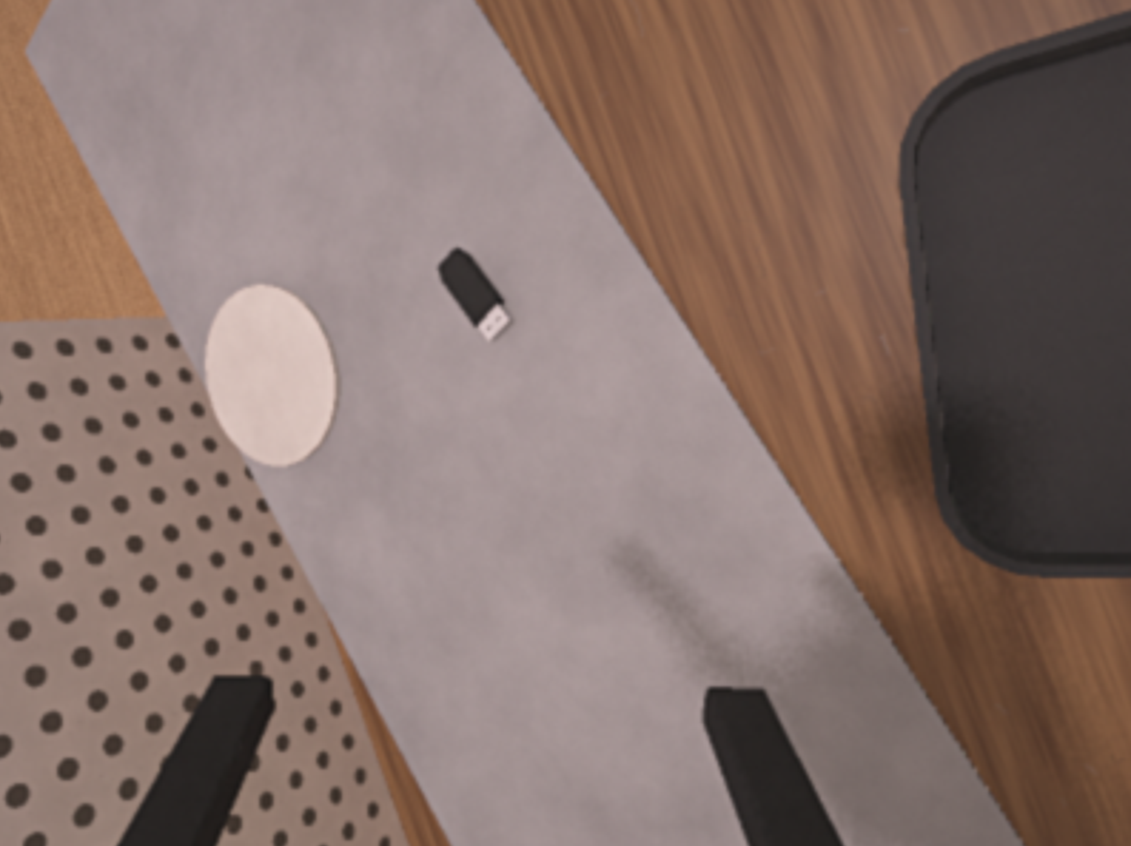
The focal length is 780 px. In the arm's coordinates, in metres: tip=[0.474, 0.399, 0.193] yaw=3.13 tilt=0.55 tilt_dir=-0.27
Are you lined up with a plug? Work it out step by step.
Plug: at (474, 291)
Going straight down, the gripper lands at: (765, 463)
Error right in the picture ~ -0.129 m
Error up in the picture ~ 0.062 m
Picture right, in the arm's axes = (cos(yaw), sin(yaw)) = (cos(3.13), sin(3.13)) = (-1.000, 0.012)
Picture up, in the arm's axes = (-sin(yaw), cos(yaw)) = (-0.012, -1.000)
Move = error right * picture right + error up * picture up = -0.129 * (-1.000, 0.012) + 0.062 * (-0.012, -1.000) = (0.128, -0.064) m
New position = tip + move = (0.474, 0.399) + (0.128, -0.064) = (0.602, 0.335) m
Distance to move = sqrt(0.128**2 + (-0.064)**2) = 0.143 m
Lined up (within 0.02 m)? 0.143 >= 0.02, so no
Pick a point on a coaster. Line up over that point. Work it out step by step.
Coaster: at (272, 374)
Going straight down, the gripper lands at: (765, 463)
Error right in the picture ~ -0.259 m
Error up in the picture ~ 0.015 m
Picture right, in the arm's axes = (cos(yaw), sin(yaw)) = (cos(3.13), sin(3.13)) = (-1.000, 0.012)
Picture up, in the arm's axes = (-sin(yaw), cos(yaw)) = (-0.012, -1.000)
Move = error right * picture right + error up * picture up = -0.259 * (-1.000, 0.012) + 0.015 * (-0.012, -1.000) = (0.259, -0.018) m
New position = tip + move = (0.474, 0.399) + (0.259, -0.018) = (0.733, 0.381) m
Distance to move = sqrt(0.259**2 + (-0.018)**2) = 0.260 m
Already lined up (within 0.02 m)? 0.260 >= 0.02, so no
